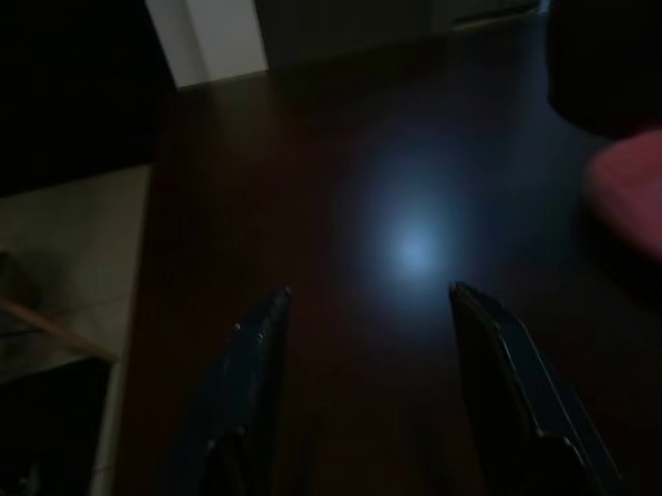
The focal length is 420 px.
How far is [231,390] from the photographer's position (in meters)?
0.073

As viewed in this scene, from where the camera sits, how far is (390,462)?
0.197m

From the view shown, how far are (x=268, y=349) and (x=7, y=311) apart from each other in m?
1.076

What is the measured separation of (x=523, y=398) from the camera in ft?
0.229

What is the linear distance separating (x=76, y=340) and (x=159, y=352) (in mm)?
908

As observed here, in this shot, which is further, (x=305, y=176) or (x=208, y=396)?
(x=305, y=176)

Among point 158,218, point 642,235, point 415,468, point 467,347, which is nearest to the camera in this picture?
point 467,347

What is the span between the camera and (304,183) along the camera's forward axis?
400 mm

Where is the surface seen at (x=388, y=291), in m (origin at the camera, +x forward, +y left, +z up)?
(0.284, -0.034, -0.033)

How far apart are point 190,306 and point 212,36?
0.889 metres

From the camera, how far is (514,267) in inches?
11.30

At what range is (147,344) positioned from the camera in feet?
0.895

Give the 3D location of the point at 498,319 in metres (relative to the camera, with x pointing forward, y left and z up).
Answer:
(0.087, -0.033, -0.016)

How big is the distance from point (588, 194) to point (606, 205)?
2.7 cm

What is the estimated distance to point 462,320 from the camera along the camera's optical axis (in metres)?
0.099

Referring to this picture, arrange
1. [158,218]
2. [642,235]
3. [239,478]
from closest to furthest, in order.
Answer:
[239,478], [642,235], [158,218]

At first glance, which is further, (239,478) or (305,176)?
(305,176)

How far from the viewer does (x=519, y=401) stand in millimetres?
70

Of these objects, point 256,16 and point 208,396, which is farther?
point 256,16

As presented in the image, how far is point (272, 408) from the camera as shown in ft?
0.268

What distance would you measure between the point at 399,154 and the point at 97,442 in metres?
0.953

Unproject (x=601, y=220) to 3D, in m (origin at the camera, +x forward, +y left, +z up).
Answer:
(0.306, -0.190, 0.016)

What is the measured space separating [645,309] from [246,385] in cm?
26.5
